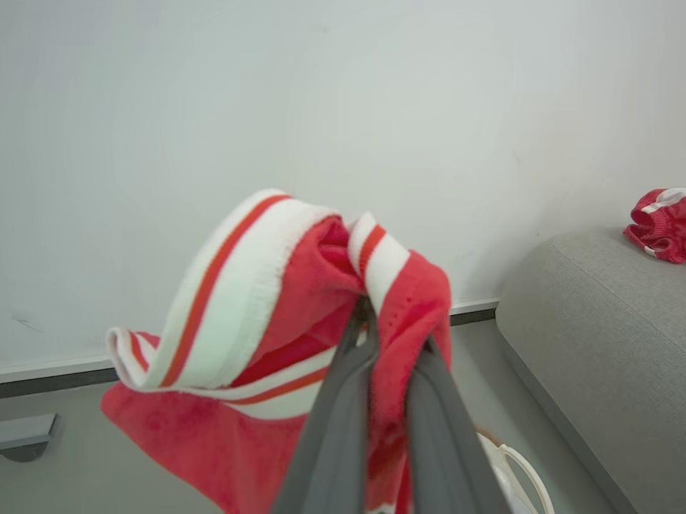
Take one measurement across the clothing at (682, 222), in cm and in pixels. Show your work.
Physical size ≈ 11.7 cm
Endpoints: (682, 262), (683, 188)
Size in the image = sqrt((683 - 682)^2 + (262 - 188)^2) = 74 px
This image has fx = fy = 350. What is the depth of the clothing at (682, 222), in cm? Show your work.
Distance from the camera = focal length * physical size / size in the image = 350 * 11.7 / 74 = 55.3 cm
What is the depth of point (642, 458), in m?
0.47
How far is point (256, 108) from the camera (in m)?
0.49
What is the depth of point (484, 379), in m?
0.78
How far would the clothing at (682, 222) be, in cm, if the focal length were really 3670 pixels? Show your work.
Distance from the camera = focal length * physical size / size in the image = 3670 * 11.7 / 74 = 580.3 cm
